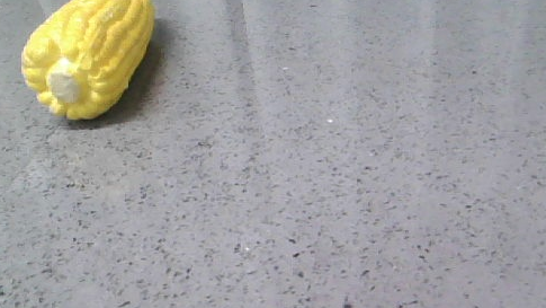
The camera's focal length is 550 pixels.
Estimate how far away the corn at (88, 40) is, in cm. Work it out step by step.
Real size ≈ 5.6 cm
Opposite edges: (61, 7), (128, 88)
Size in the image = √((128 − 61)² + (88 − 7)²) = 105 px
Depth = focal length × real size / size in the image = 550 × 5.6 / 105 = 29.3 cm
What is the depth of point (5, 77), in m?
0.365
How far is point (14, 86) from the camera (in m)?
0.352
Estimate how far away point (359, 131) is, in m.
0.286
